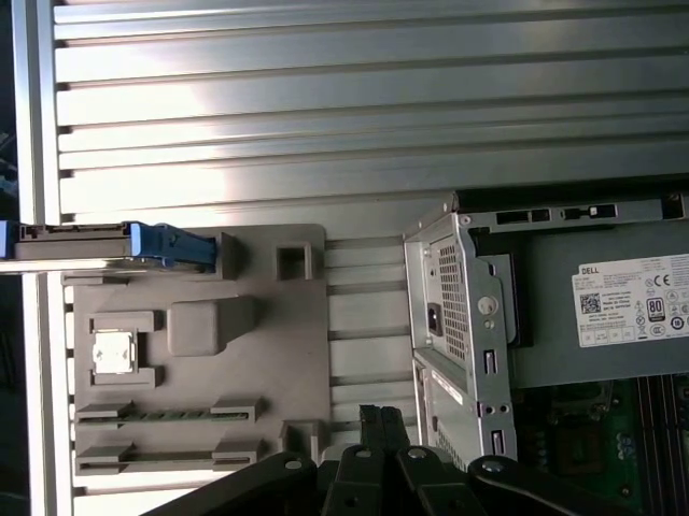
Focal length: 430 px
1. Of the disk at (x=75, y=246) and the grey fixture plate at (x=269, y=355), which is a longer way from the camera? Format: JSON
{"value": "grey fixture plate"}
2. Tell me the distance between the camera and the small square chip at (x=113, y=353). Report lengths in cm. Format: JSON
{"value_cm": 35.0}
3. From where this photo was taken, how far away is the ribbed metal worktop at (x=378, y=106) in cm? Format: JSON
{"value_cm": 38.0}
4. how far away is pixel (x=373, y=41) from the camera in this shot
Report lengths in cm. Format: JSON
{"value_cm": 38.2}
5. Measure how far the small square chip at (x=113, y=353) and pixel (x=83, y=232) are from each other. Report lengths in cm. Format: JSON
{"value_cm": 16.7}
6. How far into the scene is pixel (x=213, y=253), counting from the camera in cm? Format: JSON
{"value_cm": 32.6}
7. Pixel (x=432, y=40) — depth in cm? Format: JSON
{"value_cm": 38.3}
